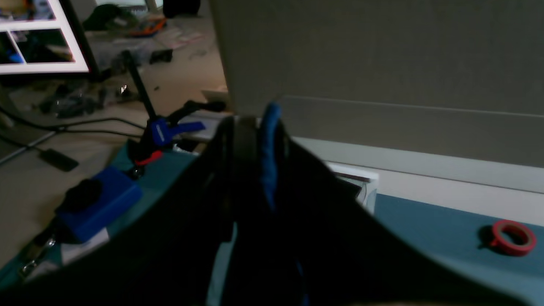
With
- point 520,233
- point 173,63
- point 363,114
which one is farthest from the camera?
point 173,63

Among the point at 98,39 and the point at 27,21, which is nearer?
the point at 27,21

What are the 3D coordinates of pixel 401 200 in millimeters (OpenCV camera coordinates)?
(186, 68, 448)

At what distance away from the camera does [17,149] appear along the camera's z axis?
61.6cm

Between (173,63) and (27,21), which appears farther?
(173,63)

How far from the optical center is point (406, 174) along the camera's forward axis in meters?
0.487

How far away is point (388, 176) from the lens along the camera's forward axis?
0.485 metres

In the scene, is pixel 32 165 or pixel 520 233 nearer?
pixel 520 233

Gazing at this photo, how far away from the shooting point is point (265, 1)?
0.451 meters

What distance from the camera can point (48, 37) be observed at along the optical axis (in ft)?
1.622

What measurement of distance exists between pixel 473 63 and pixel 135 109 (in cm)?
67.0

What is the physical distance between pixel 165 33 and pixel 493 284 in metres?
1.173

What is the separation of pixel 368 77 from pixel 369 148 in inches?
4.93

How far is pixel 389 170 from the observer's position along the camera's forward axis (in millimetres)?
495

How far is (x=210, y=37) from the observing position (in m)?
1.039

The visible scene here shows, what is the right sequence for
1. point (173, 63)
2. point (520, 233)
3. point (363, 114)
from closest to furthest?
point (520, 233) → point (363, 114) → point (173, 63)

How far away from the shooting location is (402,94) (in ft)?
1.580

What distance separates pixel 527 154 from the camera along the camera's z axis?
48.1 centimetres

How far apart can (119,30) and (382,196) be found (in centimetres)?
122.6

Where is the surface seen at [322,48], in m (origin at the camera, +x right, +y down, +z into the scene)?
(0.079, -0.165, 0.473)

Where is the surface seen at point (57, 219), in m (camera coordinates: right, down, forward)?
(-0.314, 0.098, 0.430)

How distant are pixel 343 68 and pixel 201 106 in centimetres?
35.5

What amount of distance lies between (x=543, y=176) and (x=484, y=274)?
0.216 meters
